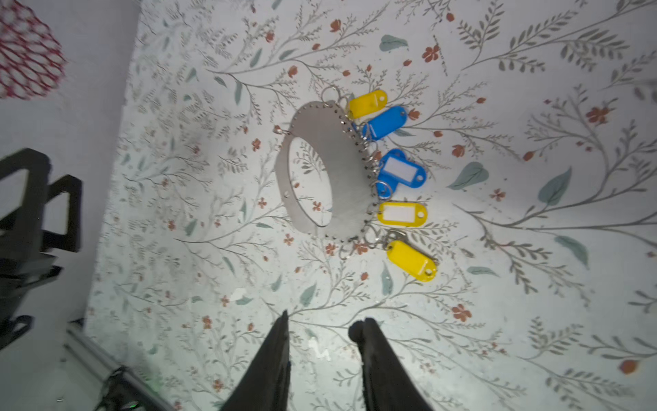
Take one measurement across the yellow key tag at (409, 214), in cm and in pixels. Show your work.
True size: about 4.8 cm
Edge pixels: (377, 213), (427, 215)
Size in the image = sqrt((427 - 377)^2 + (215 - 213)^2) = 50 px
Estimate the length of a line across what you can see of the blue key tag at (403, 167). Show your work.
True size: about 4.5 cm
Edge pixels: (379, 163), (425, 172)
Size in the image = sqrt((425 - 379)^2 + (172 - 163)^2) = 47 px
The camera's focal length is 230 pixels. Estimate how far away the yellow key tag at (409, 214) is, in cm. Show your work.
Depth = focal length * true size / size in the image = 230 * 4.8 / 50 = 22.1 cm
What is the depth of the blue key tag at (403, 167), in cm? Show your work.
Depth = focal length * true size / size in the image = 230 * 4.5 / 47 = 22.0 cm
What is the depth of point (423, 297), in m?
0.218
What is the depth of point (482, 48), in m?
0.217
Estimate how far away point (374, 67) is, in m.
0.262
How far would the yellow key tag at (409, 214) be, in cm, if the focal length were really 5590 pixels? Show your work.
Depth = focal length * true size / size in the image = 5590 * 4.8 / 50 = 536.6 cm
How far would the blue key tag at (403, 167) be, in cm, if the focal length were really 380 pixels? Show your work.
Depth = focal length * true size / size in the image = 380 * 4.5 / 47 = 36.4 cm
